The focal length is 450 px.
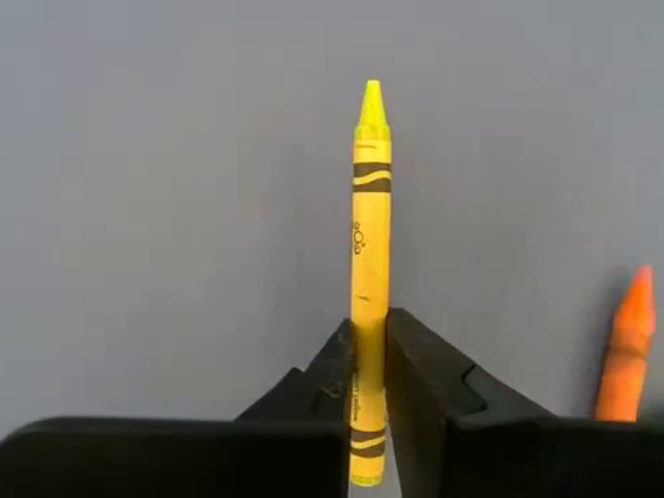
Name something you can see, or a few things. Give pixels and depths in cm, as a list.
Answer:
- orange crayon (625, 346): 12.5 cm
- yellow crayon (371, 220): 9.8 cm

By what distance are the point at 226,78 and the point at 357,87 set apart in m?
0.04

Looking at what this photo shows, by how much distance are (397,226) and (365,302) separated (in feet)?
0.12

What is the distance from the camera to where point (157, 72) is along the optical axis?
0.405ft

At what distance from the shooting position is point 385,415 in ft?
0.30

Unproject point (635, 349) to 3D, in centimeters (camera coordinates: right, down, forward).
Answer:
(8.2, 2.7, 12.4)

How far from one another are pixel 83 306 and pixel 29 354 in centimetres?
2.1

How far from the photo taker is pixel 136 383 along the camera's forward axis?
122 mm

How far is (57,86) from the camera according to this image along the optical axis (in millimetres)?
122

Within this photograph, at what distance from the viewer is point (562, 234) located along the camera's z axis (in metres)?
0.13

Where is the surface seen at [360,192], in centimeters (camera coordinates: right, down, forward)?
(0.6, -1.2, 9.9)

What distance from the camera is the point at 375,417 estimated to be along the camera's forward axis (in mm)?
92

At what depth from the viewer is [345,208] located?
0.413 feet

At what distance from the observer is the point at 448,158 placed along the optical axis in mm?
127

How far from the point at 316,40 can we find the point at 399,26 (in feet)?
0.08
